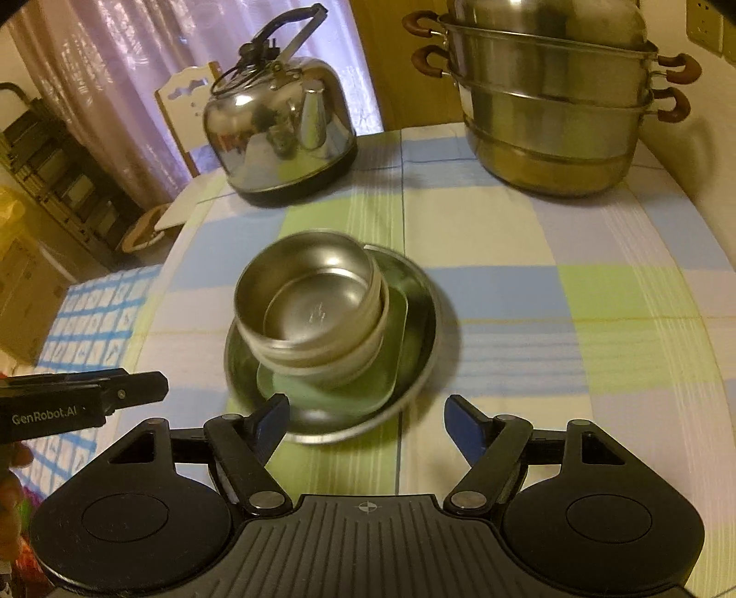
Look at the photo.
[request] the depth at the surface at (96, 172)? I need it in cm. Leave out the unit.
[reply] 154
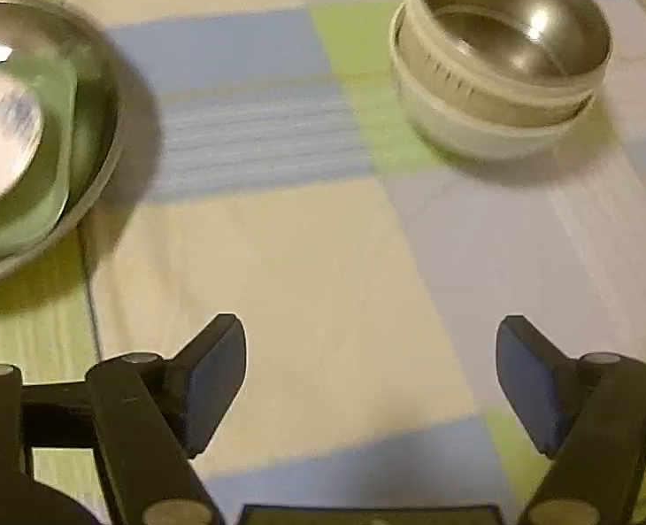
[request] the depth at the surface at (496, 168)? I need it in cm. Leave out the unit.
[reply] 39
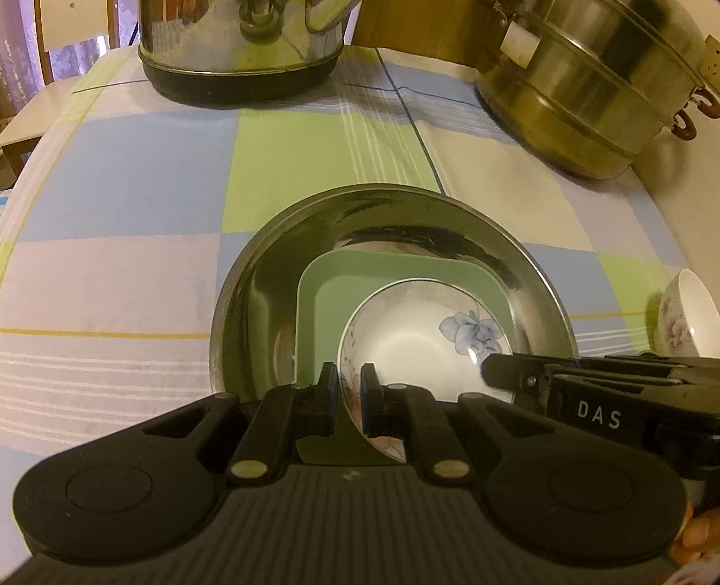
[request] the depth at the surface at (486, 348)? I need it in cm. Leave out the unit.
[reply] 19
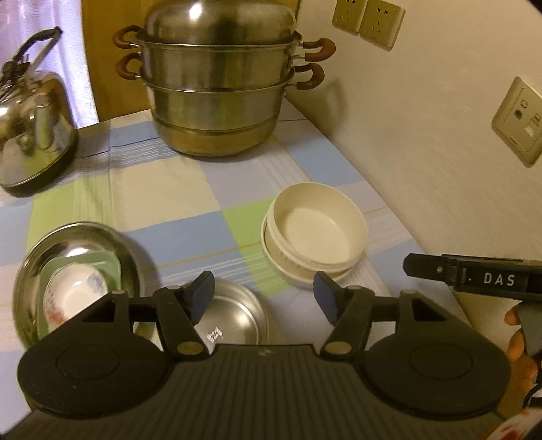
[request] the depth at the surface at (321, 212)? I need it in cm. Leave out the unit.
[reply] 33
